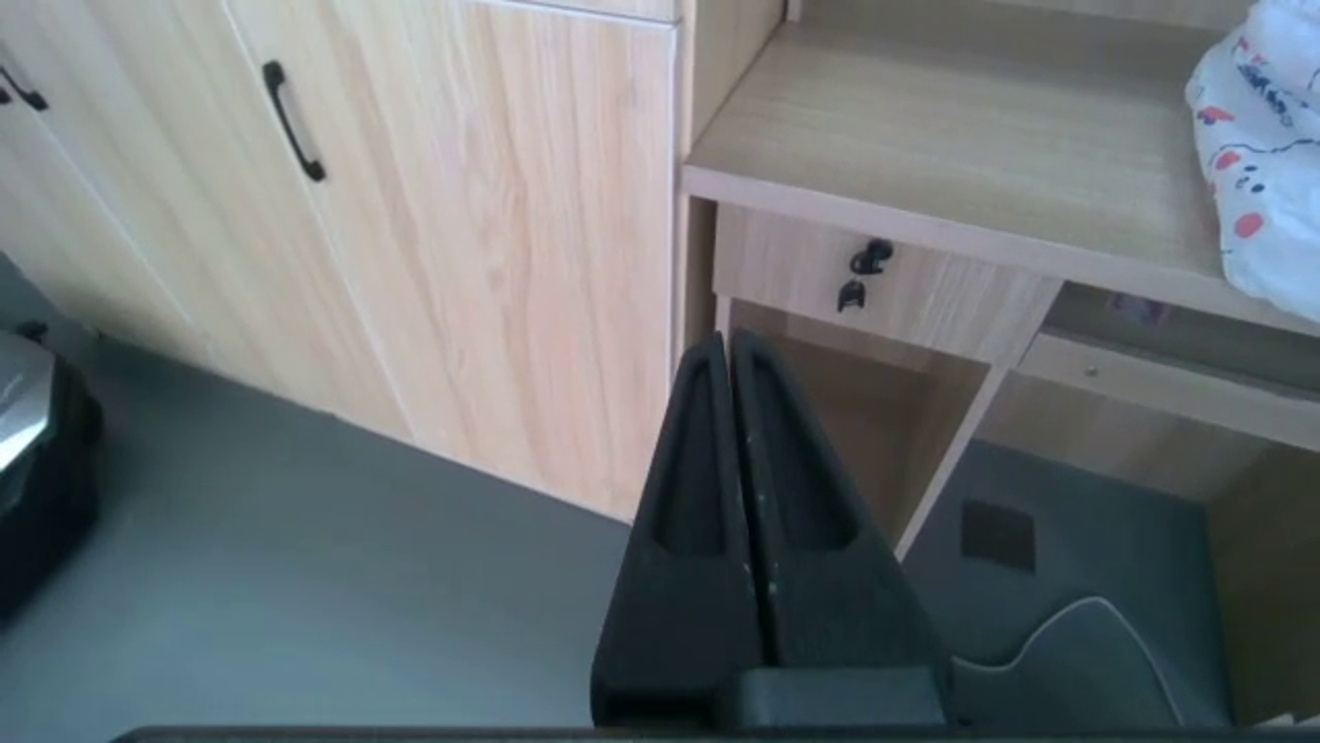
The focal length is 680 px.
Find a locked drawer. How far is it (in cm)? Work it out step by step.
Location: (937, 300)
Endpoints: (717, 248), (1034, 323)
Size in pixels = sqrt((1034 - 717)^2 + (323 - 248)^2) = 326 px
Actual size ≈ 25.5 cm
Depth = focal length * actual size / size in pixels = 680 * 25.5 / 326 = 53.2 cm
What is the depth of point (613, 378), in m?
0.72
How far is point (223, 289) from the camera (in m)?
0.88
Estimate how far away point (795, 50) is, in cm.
64.7
